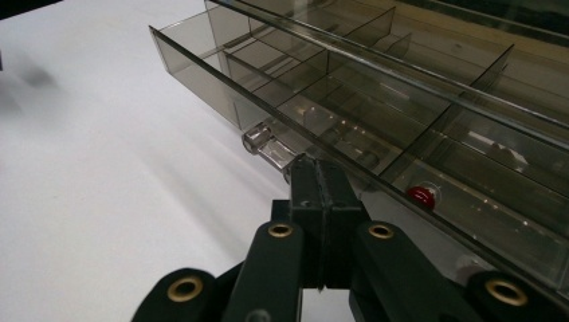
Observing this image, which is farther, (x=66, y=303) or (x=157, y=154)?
(x=157, y=154)

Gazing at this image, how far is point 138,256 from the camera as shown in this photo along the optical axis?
18.6cm

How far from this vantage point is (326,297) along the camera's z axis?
0.163 meters

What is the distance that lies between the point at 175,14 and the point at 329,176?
0.411 metres

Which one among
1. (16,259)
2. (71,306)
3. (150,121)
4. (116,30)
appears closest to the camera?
(71,306)

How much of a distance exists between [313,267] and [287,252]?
19 mm

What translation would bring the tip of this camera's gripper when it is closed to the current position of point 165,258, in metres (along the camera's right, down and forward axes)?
(-0.084, 0.053, 0.072)

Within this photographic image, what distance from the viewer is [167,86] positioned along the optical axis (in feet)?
0.975

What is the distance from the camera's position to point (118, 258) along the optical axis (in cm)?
18.7

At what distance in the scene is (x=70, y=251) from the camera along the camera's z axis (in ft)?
0.629

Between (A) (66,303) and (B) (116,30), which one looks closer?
(A) (66,303)

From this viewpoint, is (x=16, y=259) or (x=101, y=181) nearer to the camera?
(x=16, y=259)

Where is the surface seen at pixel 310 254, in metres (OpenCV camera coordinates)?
(0.007, 0.025, 0.077)

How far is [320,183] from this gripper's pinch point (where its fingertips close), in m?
0.021

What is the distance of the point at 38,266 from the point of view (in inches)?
7.38

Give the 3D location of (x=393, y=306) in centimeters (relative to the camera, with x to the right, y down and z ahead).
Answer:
(2.0, 2.6, 5.1)

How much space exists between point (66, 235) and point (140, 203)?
0.169ft

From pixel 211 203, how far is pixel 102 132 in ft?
0.452

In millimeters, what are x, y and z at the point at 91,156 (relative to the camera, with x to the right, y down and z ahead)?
(-162, -5, 244)

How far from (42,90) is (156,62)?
123mm

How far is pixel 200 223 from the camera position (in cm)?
19.7

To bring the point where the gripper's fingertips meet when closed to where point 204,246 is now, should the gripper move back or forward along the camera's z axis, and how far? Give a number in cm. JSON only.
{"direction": "forward", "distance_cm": 7.5}

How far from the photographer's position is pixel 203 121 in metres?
0.260

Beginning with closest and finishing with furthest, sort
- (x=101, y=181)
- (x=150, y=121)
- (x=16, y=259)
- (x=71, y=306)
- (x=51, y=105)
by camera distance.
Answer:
(x=71, y=306) → (x=16, y=259) → (x=101, y=181) → (x=150, y=121) → (x=51, y=105)

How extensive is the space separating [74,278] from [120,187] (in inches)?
2.67

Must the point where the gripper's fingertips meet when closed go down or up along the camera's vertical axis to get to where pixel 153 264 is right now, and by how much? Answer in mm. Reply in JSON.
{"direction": "down", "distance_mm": 57}

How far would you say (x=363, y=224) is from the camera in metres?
0.071
